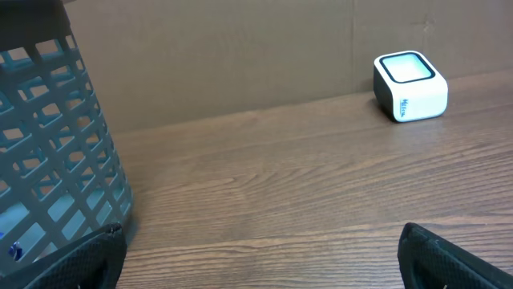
Question: What's the horizontal offset of the basket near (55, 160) from the tool tip in this view?
(a) 6.0 in to the left
(b) 6.0 in to the right
Answer: (a)

Question: What's the horizontal offset of the scanner from the tool tip in this view?
(a) 9.9 in to the right
(b) 9.9 in to the left
Answer: (a)

Question: fingertips to the scanner, forward component along the gripper's pointing direction only?
(a) 22.3 in
(b) 9.0 in
(c) 14.2 in
Answer: (c)

Question: What's the approach distance from the fingertips to the basket?
(a) 1.8 in
(b) 3.9 in
Answer: (b)

